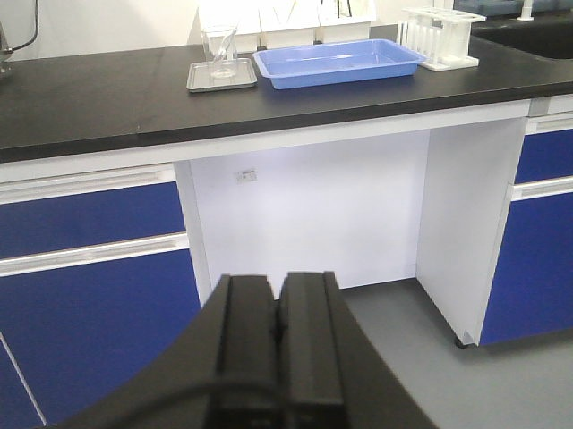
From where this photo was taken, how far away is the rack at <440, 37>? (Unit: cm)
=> Looks like 91.5 cm.
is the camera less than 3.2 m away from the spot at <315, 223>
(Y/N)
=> Y
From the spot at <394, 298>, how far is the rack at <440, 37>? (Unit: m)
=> The distance is about 0.817 m.
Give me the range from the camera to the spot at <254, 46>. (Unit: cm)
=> 118.4 cm, roughly.
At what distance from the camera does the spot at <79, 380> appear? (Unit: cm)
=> Looks like 95.4 cm.
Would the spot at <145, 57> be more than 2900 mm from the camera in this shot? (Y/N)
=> N
